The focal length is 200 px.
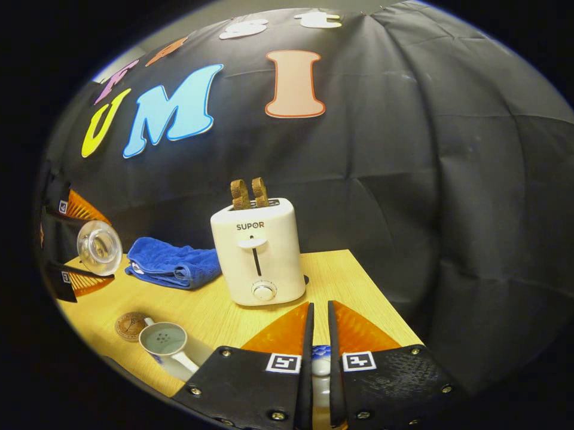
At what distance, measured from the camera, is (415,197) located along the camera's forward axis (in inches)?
13.92

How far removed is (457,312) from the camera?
0.780 ft

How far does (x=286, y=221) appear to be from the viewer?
25.5 centimetres

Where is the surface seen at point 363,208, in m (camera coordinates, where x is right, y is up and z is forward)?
(0.194, 0.021, 0.460)

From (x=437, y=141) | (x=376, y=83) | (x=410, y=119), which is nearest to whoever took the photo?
(x=437, y=141)

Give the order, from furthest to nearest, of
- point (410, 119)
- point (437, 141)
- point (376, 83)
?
point (376, 83) > point (410, 119) > point (437, 141)

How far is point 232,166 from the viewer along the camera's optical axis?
0.46 metres

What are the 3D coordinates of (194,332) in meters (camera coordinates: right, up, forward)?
(-0.137, -0.178, 0.197)

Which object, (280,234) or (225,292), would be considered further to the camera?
(225,292)

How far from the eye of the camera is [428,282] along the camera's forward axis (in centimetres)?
34.0

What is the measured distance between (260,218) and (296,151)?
0.29 m

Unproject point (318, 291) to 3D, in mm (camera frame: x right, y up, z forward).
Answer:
(50, -148, 300)

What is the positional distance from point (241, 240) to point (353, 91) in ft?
1.74

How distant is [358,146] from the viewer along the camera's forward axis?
44.5 cm

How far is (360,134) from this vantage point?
1.431 ft

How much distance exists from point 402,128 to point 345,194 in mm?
246

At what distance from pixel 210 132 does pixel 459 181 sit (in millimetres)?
575

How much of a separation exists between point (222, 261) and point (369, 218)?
363mm

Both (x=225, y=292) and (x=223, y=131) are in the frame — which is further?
(x=223, y=131)

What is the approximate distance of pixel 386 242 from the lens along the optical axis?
42.9 centimetres

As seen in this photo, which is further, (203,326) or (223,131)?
(223,131)

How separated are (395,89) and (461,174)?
31.2 cm

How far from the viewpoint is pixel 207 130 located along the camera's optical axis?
417 mm
